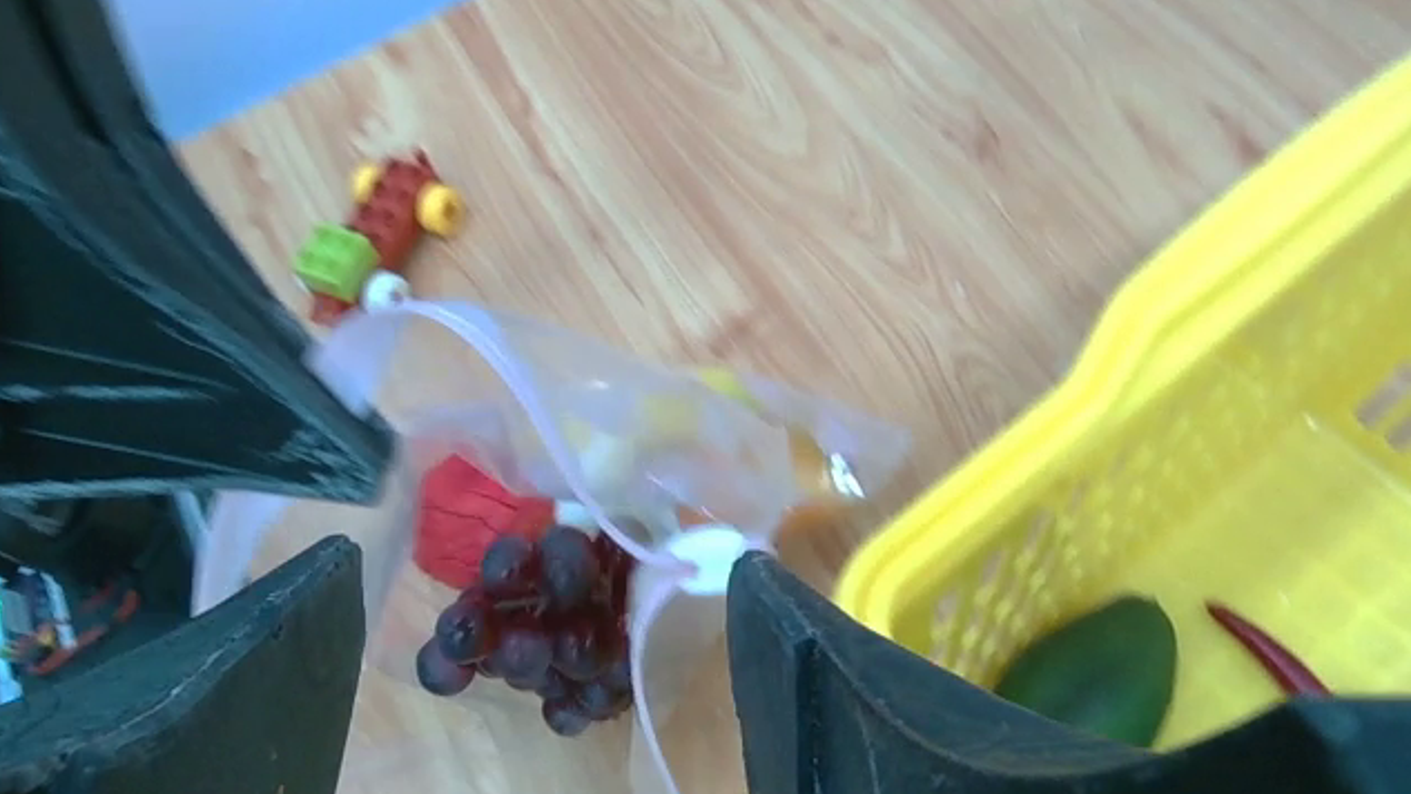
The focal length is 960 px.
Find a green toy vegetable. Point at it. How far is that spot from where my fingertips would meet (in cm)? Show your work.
Where the fingertips would meet: pixel (542, 563), depth ≈ 14.9 cm
Green toy vegetable: pixel (1093, 665), depth ≈ 36.0 cm
Ahead = object depth − fingertip depth = 36.0 − 14.9 = 21.1 cm
Right of the fingertips ≈ 20.0 cm
Down from the fingertips ≈ 6.5 cm
Total distance = √(ahead² + right² + down²) = √(21.1² + 20.0² + 6.5²) = 29.8 cm
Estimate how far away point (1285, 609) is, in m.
0.399
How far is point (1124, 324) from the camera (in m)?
0.215
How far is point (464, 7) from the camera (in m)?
0.636
